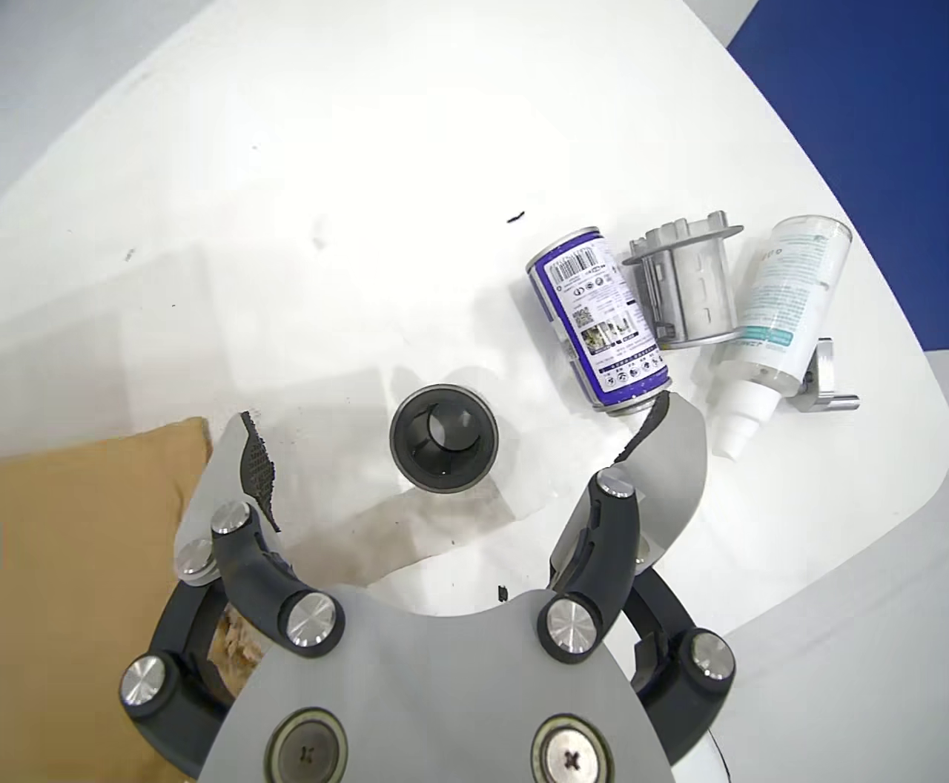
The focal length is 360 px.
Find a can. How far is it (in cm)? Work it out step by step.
Pixel: (597, 319)
Endpoints: (558, 241), (638, 404)
Apparent size = √((638 - 558)² + (404 - 241)²) = 182 px
True size ≈ 9.3 cm
Distance from the camera = focal length · true size / apparent size = 360 · 9.3 / 182 = 18.4 cm
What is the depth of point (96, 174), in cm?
27.4
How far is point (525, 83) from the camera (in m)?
0.23
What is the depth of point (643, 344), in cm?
17.7
